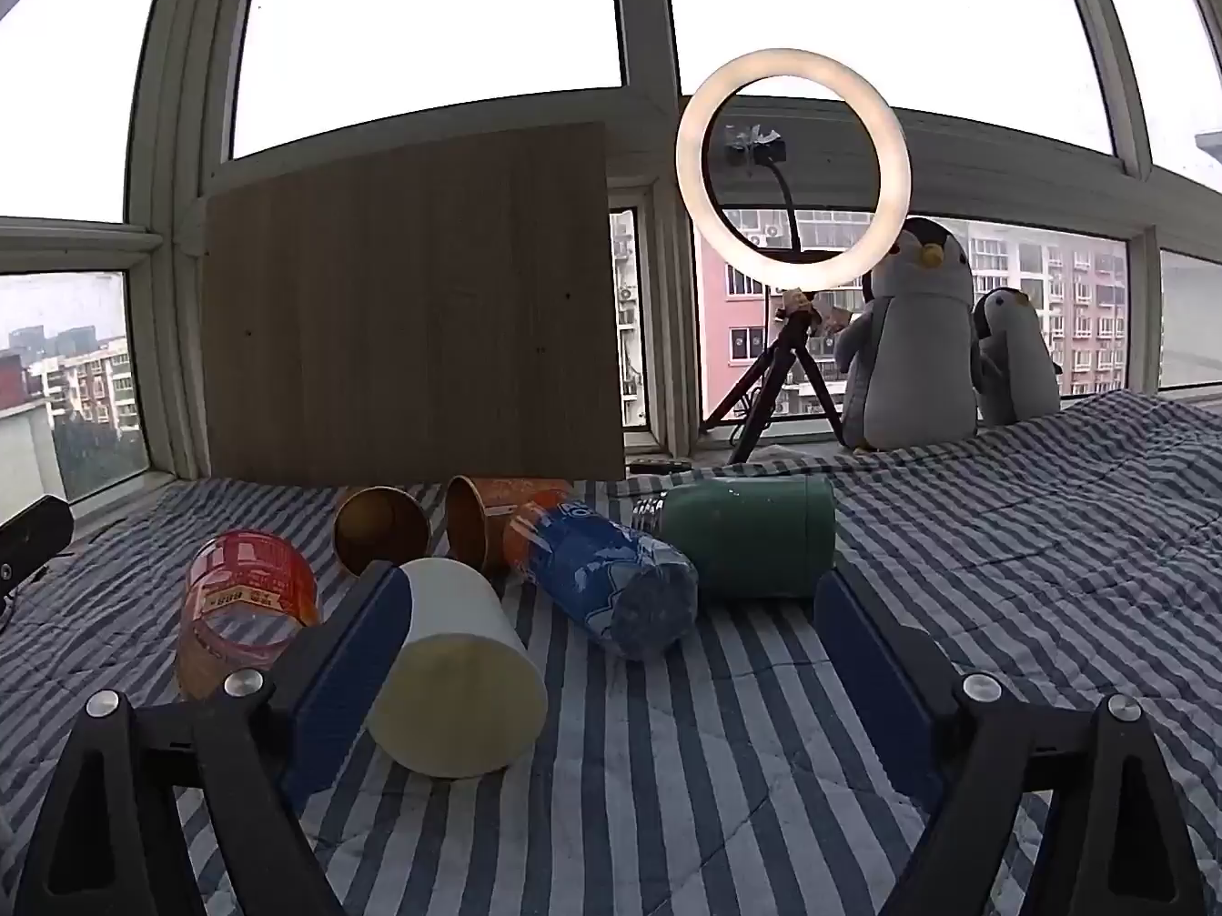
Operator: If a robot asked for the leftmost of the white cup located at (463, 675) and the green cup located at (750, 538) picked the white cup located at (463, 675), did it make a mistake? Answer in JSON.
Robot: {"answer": "no"}
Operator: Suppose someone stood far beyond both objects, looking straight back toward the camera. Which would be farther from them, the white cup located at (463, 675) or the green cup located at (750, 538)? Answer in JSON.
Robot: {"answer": "the white cup"}
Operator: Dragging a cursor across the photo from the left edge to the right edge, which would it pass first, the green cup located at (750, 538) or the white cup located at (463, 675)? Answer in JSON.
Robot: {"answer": "the white cup"}
